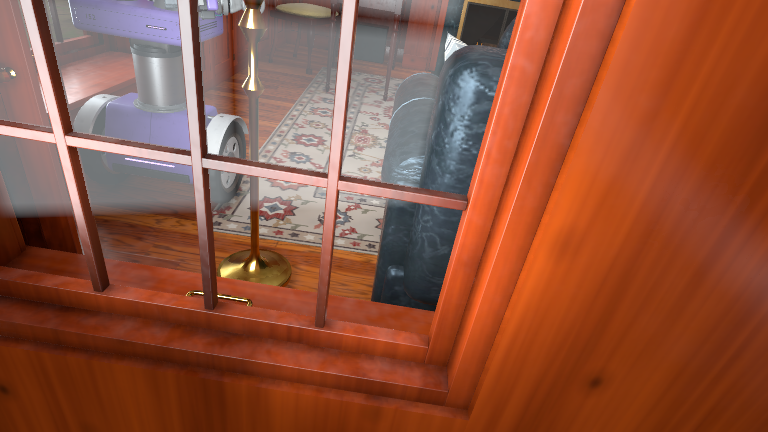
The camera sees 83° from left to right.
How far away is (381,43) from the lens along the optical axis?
4.422 m

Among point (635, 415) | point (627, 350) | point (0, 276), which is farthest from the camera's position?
point (0, 276)

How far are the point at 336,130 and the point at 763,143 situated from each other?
1.683ft

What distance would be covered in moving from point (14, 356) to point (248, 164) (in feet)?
1.940

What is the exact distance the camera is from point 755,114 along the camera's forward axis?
48.5cm

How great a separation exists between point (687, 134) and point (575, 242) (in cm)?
17.9

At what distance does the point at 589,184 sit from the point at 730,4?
221mm

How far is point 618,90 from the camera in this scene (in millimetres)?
483

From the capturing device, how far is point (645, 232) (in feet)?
1.869

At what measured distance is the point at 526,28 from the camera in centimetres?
52.4

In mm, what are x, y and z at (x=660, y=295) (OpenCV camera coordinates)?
(390, 112, 619)

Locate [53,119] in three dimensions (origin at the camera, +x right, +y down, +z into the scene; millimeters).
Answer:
(-479, -140, 635)

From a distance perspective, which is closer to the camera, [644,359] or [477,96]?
[644,359]

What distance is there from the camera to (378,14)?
450.0 centimetres

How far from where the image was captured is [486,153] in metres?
0.607

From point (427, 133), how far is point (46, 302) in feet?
2.784

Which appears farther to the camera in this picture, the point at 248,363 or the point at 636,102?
the point at 248,363

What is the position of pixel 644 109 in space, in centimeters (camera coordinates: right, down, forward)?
(29.2, -11.9, 49.1)

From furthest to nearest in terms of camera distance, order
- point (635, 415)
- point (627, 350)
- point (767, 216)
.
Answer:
point (635, 415) > point (627, 350) > point (767, 216)

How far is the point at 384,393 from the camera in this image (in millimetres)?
800

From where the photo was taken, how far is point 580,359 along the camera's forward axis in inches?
27.28

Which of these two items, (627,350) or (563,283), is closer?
(563,283)

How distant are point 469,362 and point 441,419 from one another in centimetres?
13.7
